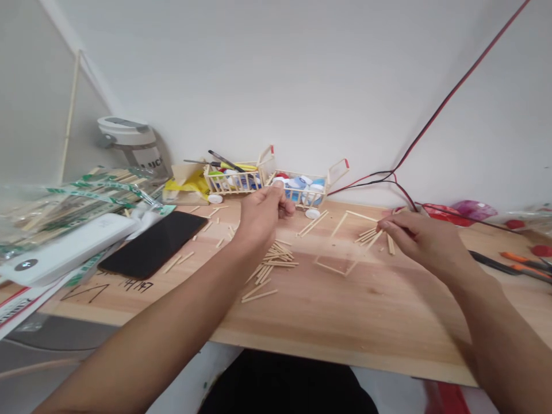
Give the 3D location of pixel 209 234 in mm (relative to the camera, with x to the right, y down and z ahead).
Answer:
(-127, 69, 362)

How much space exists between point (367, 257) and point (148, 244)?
33.49 inches

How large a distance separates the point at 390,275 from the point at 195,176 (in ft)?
1.546

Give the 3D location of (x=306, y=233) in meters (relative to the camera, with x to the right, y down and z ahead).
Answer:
(0.064, 0.072, 0.373)

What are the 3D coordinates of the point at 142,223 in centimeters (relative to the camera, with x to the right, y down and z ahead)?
(-24.3, 4.2, 35.4)

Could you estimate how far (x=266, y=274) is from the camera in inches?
11.51

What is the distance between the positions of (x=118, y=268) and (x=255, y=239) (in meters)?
0.858

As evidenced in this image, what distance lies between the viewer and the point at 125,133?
362 mm

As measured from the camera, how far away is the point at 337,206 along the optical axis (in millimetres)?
484

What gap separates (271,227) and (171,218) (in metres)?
0.752

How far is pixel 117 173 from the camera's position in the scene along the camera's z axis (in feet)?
1.287

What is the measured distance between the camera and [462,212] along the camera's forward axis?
39.7cm

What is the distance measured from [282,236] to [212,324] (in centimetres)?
19.9

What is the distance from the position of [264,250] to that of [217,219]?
0.196 metres

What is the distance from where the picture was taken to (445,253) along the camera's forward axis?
0.195 metres

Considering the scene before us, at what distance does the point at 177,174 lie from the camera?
1.312ft

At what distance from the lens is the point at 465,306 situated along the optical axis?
19.1 centimetres

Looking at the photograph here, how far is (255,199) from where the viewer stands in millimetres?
259
